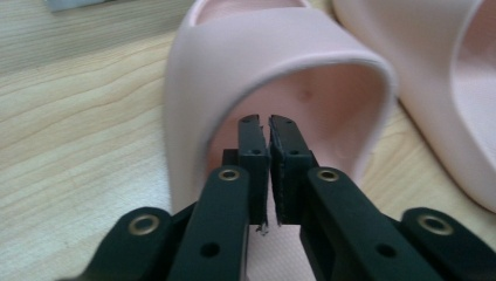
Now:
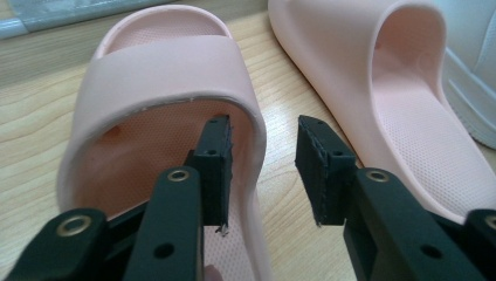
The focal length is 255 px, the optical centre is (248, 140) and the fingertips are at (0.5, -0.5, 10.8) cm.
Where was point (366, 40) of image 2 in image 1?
[456, 21]
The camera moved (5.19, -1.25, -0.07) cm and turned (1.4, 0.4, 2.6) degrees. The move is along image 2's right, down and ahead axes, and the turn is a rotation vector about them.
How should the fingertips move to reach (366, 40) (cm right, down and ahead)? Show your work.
In image 1: (456, 21)
Lens distortion: small
Corrected for the turn = (456, 21) rotated by (-1.4, -0.4, -2.6) degrees = (445, 20)
Shift in x = 445 - 366 = 79 px
Pixels from centre = 445 - 248 = 197 px
Depth = (focal length * move right - pixels from centre * move ahead) / shift = (255 * 5.19 - 197 * (-0.07)) / 79 = (1323.45 - (-13.79)) / 79 = 1337.24 / 79 = 16.9 cm
Right of the camera ~ 7.9 cm
Down from the camera ~ -6.7 cm
From the fingertips = (right, down, depth) - fingertips = (7.9, -6.7, 16.9) - (0.5, -0.5, 10.8) = (7.4, -6.2, 6.1) cm
Is that point where the fingertips would close? no
